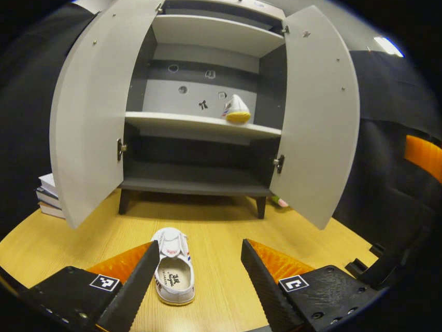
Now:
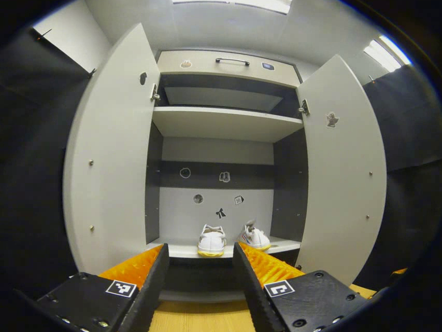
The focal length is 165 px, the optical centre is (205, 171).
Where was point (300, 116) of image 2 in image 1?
[282, 35]
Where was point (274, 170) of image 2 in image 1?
[258, 77]
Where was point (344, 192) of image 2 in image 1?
[315, 69]
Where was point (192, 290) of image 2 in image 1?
[168, 176]
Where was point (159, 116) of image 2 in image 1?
[159, 21]
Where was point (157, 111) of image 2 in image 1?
[158, 17]
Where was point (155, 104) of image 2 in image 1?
[158, 13]
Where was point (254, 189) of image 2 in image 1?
[237, 88]
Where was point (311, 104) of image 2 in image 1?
[292, 28]
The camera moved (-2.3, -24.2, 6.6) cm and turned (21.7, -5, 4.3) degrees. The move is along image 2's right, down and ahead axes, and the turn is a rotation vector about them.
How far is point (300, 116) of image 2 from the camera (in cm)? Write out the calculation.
In image 1: (282, 35)
Lens distortion: too large to triangulate
Depth ≈ 44.9 cm
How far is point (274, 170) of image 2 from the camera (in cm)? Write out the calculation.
In image 1: (258, 77)
Lens distortion: too large to triangulate
Depth ≈ 67.2 cm
